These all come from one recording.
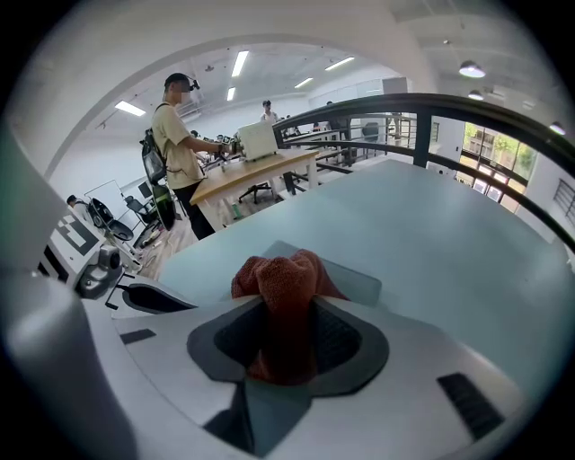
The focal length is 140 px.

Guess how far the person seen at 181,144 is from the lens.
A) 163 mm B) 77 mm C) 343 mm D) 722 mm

D)

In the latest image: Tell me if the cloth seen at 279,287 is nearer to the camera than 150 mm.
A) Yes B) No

A)

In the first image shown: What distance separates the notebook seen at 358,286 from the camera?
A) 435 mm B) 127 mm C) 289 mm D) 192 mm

B)

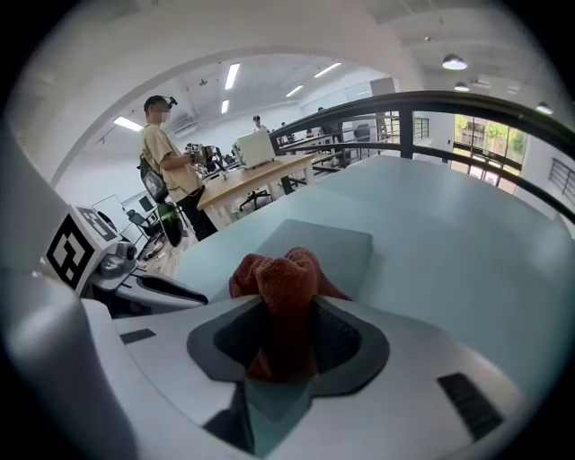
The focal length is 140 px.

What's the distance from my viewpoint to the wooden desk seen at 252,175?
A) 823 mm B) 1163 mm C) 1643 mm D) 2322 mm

A)

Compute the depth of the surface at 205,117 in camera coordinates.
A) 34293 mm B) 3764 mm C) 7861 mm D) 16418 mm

B)

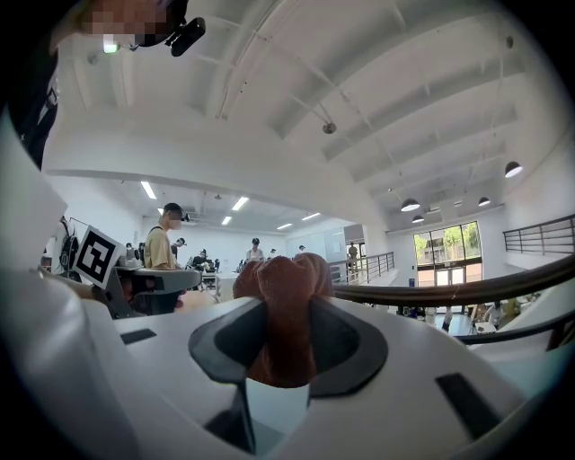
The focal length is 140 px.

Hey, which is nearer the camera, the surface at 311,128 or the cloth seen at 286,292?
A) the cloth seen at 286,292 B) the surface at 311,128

A)

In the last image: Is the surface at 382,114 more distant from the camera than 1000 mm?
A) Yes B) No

A)

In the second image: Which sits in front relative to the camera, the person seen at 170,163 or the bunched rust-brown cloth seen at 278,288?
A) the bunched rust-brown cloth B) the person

A)

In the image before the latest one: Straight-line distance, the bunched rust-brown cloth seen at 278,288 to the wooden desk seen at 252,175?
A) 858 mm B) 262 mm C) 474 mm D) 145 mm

A)

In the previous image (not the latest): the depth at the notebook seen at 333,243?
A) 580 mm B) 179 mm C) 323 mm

B)

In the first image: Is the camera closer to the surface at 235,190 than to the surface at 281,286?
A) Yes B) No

B)

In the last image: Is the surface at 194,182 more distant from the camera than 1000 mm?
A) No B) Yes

B)

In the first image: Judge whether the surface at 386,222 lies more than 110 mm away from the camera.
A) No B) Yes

B)

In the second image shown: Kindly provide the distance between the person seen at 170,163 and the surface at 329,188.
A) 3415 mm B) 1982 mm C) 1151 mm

C)

